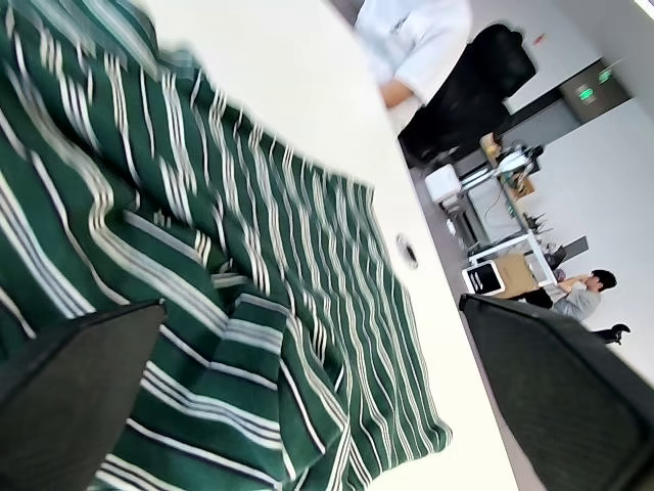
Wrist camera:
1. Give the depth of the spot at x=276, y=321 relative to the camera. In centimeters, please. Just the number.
16.6
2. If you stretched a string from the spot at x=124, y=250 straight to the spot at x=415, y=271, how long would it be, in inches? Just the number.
15.2
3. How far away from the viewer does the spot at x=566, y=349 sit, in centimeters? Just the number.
5.9
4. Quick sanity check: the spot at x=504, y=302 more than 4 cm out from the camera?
yes
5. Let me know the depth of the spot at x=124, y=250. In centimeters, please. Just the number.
15.1
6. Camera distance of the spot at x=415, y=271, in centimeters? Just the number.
45.9
